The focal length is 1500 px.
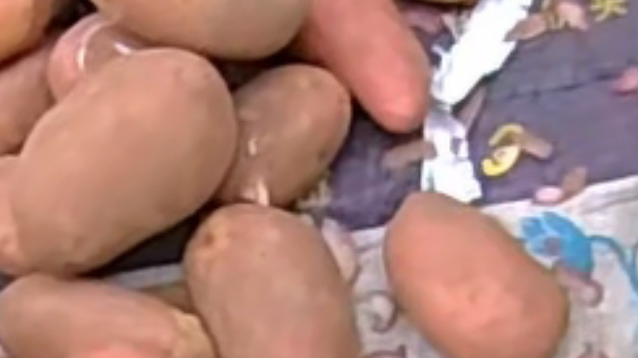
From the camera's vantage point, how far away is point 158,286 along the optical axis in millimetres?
802

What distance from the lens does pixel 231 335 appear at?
2.492 ft

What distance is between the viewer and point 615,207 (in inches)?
32.08

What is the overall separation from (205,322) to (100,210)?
0.09m

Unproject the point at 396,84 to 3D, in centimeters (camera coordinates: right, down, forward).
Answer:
(4.2, -5.1, 80.5)

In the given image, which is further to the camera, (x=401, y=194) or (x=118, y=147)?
(x=401, y=194)

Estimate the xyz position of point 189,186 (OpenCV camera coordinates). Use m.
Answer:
(-0.065, 0.004, 0.755)

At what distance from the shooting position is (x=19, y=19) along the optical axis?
2.553 ft

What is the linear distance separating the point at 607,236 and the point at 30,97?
1.055 ft

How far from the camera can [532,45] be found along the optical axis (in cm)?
83.5

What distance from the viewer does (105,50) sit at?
2.535 feet

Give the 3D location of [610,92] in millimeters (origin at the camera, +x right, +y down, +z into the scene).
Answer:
(162, -48, 830)

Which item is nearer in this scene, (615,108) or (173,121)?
(173,121)

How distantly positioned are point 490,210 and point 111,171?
21.6cm

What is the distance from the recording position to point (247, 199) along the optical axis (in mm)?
786

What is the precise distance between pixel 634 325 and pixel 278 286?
200 mm

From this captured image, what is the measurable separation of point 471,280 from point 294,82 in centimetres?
14.0

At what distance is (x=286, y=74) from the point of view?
79.5 cm

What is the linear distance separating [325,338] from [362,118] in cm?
13.4

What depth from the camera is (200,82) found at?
745 millimetres
